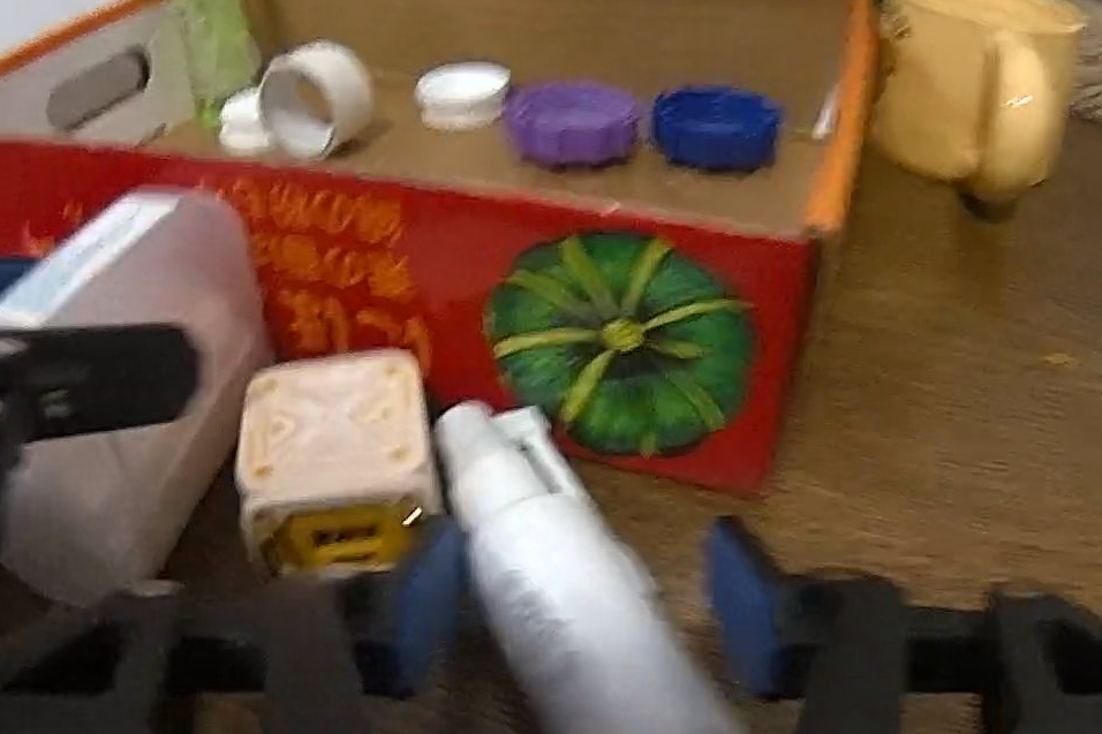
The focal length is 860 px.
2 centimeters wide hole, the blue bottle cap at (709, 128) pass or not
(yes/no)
no
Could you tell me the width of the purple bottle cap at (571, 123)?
5.3 centimeters
